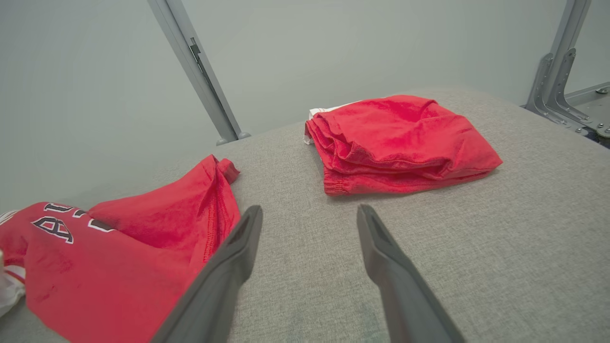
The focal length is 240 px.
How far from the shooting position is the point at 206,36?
0.554 meters

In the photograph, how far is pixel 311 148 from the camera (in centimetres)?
31.2

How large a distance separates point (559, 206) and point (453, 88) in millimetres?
279

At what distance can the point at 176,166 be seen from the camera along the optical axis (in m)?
0.381

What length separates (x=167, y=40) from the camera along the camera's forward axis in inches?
21.52

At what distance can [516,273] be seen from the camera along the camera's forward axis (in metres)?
0.148

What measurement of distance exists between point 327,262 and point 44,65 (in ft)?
2.679

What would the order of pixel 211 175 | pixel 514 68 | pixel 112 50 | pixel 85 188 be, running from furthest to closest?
pixel 85 188, pixel 514 68, pixel 112 50, pixel 211 175

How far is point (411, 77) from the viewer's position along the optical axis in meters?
0.678

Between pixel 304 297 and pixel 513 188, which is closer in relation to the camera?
pixel 304 297

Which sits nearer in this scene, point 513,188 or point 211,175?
point 513,188

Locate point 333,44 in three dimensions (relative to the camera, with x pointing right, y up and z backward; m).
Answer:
(0.074, 0.376, -0.599)

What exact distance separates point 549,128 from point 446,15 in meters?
0.502

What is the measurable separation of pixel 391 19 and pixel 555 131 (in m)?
0.488

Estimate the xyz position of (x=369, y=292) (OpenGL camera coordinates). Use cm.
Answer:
(4.4, -6.8, -15.9)

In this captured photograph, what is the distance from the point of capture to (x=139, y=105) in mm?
628

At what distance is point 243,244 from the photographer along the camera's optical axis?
0.267 feet

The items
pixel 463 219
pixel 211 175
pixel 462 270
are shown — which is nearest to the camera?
pixel 462 270

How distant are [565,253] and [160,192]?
36.3cm

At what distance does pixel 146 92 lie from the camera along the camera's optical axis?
60.9 cm

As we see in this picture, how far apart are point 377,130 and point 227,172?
0.170m

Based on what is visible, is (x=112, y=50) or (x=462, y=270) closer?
(x=462, y=270)

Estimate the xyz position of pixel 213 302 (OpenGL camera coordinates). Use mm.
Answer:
(-24, -29, -62)
